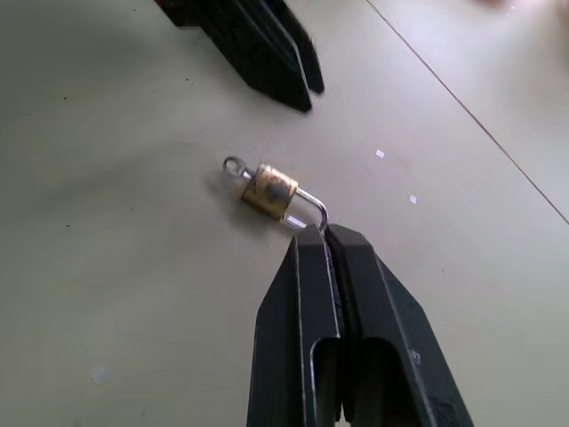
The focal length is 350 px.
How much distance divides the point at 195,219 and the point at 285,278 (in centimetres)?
9.0

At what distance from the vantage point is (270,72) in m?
0.154

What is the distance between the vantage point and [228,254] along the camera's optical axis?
0.151 metres

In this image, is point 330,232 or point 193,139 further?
point 193,139

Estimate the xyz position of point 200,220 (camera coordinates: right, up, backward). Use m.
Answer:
(-0.034, -0.003, -0.153)

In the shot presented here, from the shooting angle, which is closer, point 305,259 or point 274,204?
point 305,259

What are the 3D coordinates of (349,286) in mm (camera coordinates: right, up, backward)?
(13, -14, -66)

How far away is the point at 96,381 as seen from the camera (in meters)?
0.117

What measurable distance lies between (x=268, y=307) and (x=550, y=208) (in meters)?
0.257

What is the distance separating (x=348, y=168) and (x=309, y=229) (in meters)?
0.108

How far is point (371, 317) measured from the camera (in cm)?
6.0

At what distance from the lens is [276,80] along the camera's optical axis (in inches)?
6.22

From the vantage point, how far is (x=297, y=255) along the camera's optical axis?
0.075 metres

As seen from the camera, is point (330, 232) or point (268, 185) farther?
point (268, 185)

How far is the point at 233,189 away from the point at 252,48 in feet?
0.197

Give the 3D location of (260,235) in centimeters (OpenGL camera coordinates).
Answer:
(-0.9, -1.0, -15.8)

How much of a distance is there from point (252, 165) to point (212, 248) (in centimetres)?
4.4

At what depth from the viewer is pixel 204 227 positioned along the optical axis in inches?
5.99

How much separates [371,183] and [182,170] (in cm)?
9.8

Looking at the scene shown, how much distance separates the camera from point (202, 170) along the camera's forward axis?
16.0 cm

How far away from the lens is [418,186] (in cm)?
20.4
